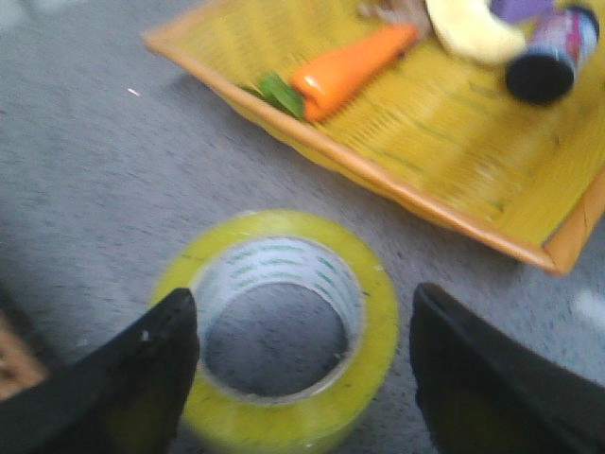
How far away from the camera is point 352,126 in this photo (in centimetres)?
34.4

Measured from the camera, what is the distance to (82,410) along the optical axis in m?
0.060

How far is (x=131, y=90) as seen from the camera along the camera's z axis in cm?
37.0

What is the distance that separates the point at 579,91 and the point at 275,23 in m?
0.246

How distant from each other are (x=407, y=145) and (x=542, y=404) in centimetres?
28.3

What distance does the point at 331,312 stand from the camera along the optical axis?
10.33 inches

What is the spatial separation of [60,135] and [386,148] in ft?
0.767

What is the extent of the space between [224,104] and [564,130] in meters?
0.255

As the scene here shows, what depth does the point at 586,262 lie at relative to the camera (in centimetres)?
28.5

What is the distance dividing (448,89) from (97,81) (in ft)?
0.919

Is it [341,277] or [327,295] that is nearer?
[341,277]

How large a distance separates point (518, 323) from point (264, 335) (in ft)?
0.460

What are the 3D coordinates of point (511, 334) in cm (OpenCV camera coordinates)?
(11.3, 6.8, 25.5)

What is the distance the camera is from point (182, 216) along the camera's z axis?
0.298m

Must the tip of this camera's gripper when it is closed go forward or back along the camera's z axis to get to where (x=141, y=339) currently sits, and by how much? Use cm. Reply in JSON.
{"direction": "back", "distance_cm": 3.3}

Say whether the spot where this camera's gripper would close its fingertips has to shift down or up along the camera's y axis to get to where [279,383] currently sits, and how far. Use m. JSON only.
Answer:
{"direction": "down", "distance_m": 0.056}

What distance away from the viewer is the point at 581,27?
13.84 inches

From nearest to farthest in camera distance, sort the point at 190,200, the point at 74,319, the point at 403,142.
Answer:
the point at 74,319 → the point at 190,200 → the point at 403,142

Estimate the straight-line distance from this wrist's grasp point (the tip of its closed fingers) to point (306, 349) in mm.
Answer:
139

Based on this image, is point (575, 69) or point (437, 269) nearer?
point (437, 269)

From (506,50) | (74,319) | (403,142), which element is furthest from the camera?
(506,50)

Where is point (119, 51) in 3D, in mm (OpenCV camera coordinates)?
(-157, -134, 402)

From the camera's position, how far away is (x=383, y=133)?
0.340 metres

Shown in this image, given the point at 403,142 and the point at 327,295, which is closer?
the point at 327,295

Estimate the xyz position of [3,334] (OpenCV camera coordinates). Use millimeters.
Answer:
(-115, 49, 181)

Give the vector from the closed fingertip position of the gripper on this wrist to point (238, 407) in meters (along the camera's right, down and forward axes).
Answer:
(-0.025, 0.044, 0.066)

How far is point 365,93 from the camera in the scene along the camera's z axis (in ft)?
1.211
